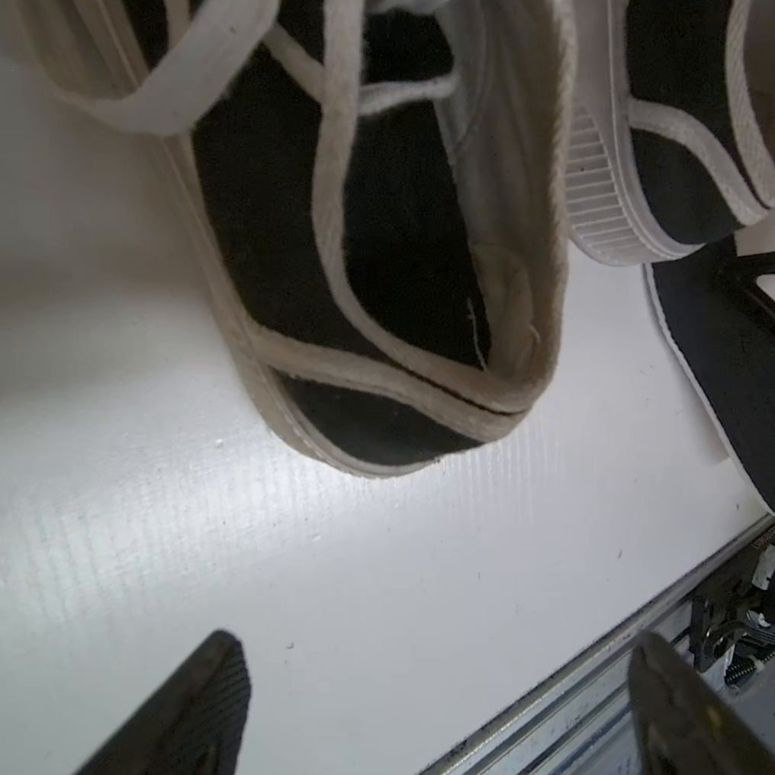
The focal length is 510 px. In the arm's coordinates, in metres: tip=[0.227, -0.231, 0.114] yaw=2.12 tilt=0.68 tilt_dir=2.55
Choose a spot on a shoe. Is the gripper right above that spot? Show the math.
Shoe: at (340, 60)
Going straight down, the gripper lands at: (264, 477)
Gap right in the image: about -0.003 m
Gap up in the image: about 0.102 m
Image right, in the arm's axes = (cos(yaw), sin(yaw)) = (cos(2.12), sin(2.12)) = (-0.522, 0.853)
Image up, in the arm's axes = (-sin(yaw), cos(yaw)) = (-0.853, -0.522)
Move = gap right * image right + gap up * image up = -0.003 * (-0.522, 0.853) + 0.102 * (-0.853, -0.522) = (-0.085, -0.056) m
New position = tip + move = (0.227, -0.231) + (-0.085, -0.056) = (0.142, -0.287) m
Length of the move = sqrt((-0.085)^2 + (-0.056)^2) = 0.102 m
Lined up (within 0.02 m)? 0.102 >= 0.02, so no
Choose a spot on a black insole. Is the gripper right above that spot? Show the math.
Black insole: at (737, 365)
Going straight down, the gripper lands at: (264, 477)
Gap right in the image: about 0.292 m
Gap up in the image: about 0.005 m
Image right, in the arm's axes = (cos(yaw), sin(yaw)) = (cos(2.12), sin(2.12)) = (-0.522, 0.853)
Image up, in the arm's axes = (-sin(yaw), cos(yaw)) = (-0.853, -0.522)
Move = gap right * image right + gap up * image up = 0.292 * (-0.522, 0.853) + 0.005 * (-0.853, -0.522) = (-0.157, 0.246) m
New position = tip + move = (0.227, -0.231) + (-0.157, 0.246) = (0.070, 0.015) m
Length of the move = sqrt((-0.157)^2 + 0.246^2) = 0.292 m
Lined up (within 0.02 m)? 0.292 >= 0.02, so no
